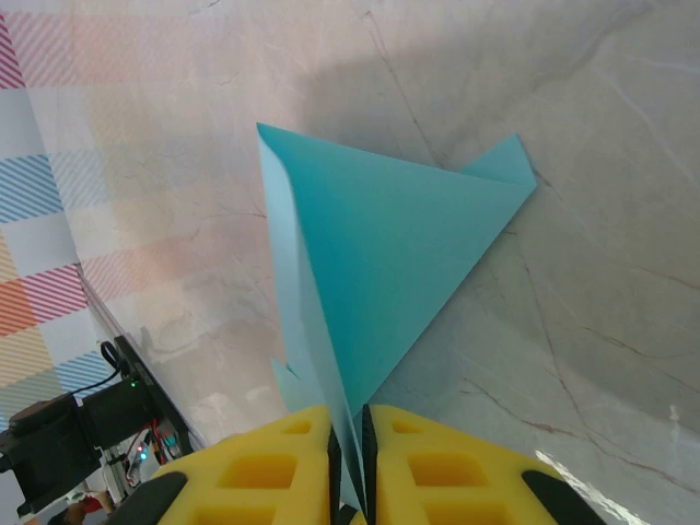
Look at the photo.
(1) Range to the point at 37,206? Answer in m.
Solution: 0.628 metres
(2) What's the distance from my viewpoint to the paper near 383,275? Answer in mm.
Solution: 107 millimetres
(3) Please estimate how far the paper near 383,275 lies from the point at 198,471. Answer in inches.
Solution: 2.4 inches
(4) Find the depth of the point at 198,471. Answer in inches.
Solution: 2.5 inches
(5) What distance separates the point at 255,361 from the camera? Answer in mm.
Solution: 233 millimetres
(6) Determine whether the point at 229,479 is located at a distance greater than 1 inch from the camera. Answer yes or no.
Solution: Yes
